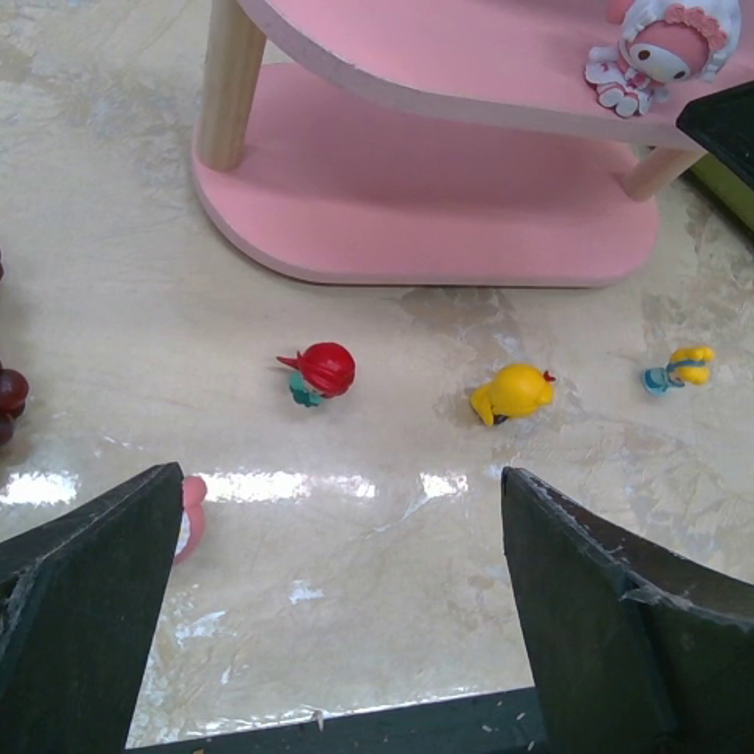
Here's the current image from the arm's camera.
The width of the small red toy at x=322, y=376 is 3 centimeters.
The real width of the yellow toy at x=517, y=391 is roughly 3 centimeters.
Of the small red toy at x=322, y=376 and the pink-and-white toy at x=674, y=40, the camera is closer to the pink-and-white toy.
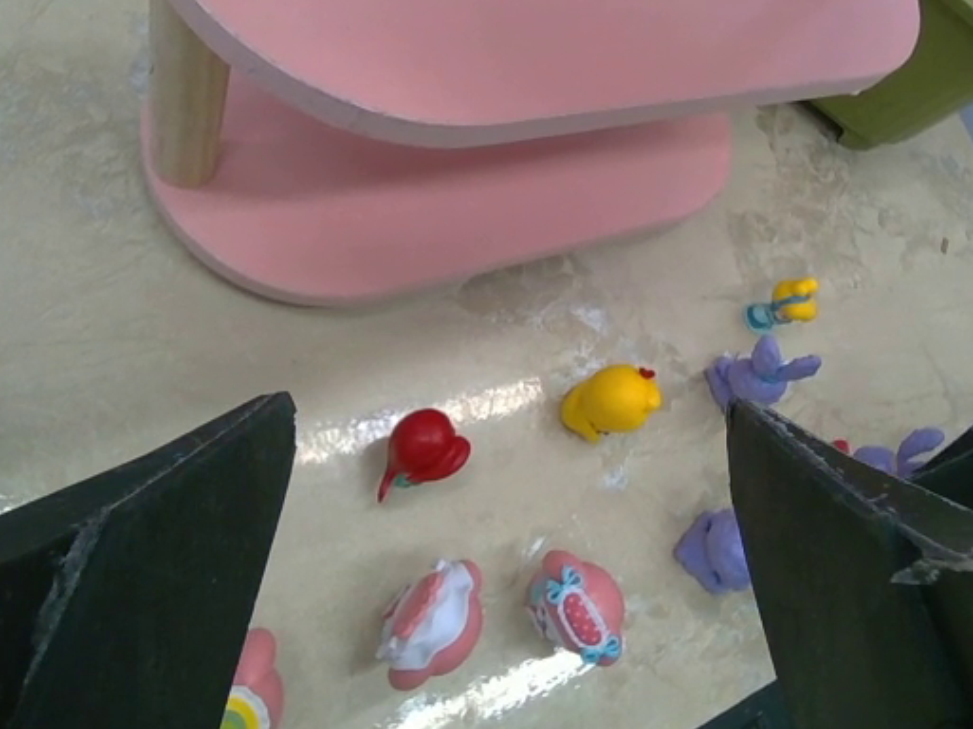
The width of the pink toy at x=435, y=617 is 5 centimeters.
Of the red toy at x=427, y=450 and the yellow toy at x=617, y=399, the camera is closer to the red toy.
